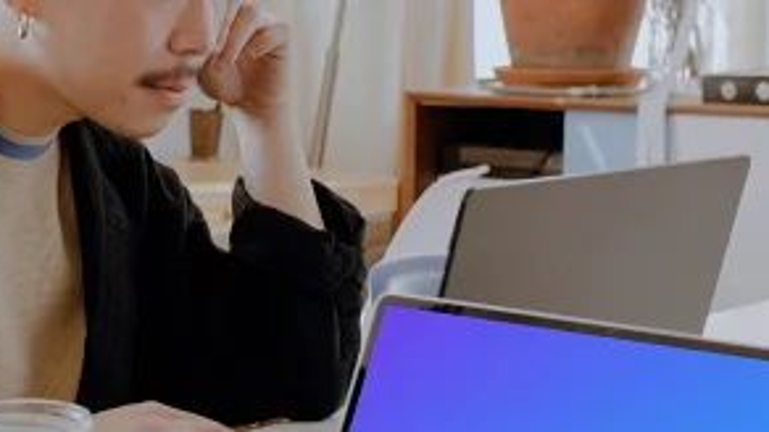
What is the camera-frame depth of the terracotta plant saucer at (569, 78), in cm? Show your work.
Edge pixels: (494, 76), (642, 78)
Actual size across the view ≈ 21.8 cm
Apparent size = √((642 − 494)² + (78 − 76)²) = 148 px
Focal length ≈ 2730 px
Depth = focal length × actual size ÷ apparent size = 2730 × 21.8 ÷ 148 = 402.1 cm
